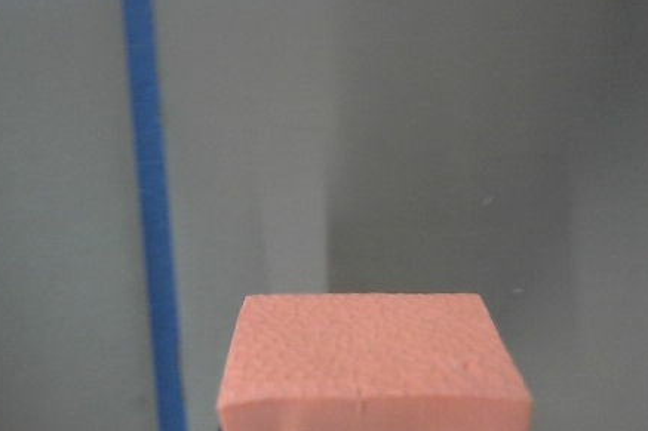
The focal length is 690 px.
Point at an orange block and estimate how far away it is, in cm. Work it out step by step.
Position in the image: (375, 412)
Endpoints: (221, 424), (528, 424)
Size in the image = 528 - 221 = 307 px
Physical size ≈ 5.5 cm
Depth = focal length · physical size / size in the image = 690 · 5.5 / 307 = 12.4 cm
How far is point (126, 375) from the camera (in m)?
0.24
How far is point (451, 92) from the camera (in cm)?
22.6
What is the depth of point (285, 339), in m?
0.15
